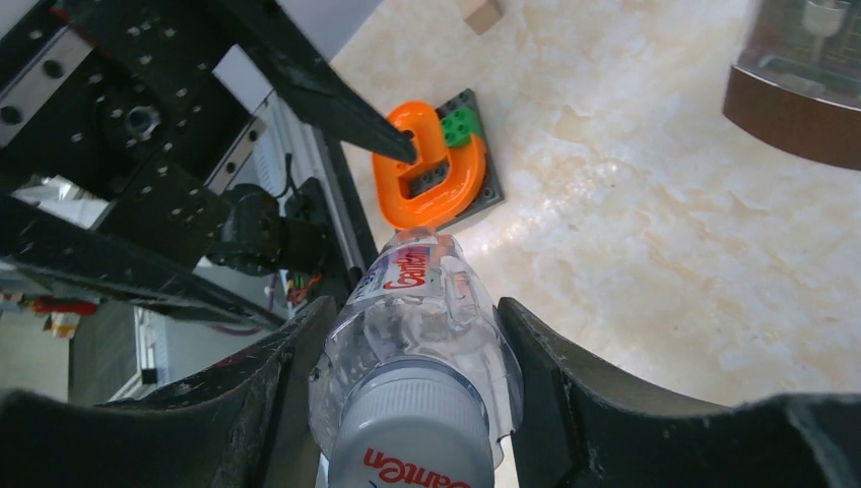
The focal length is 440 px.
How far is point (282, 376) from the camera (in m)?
0.09
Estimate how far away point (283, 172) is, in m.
0.64
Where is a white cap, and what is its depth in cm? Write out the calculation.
Location: (410, 439)
Edges: (340, 426), (486, 426)
Size in the image = 486 − 340 = 146 px
Physical size ≈ 2.8 cm
Distance from the camera = focal length × physical size / size in the image = 440 × 2.8 / 146 = 8.4 cm
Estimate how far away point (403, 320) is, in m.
0.10
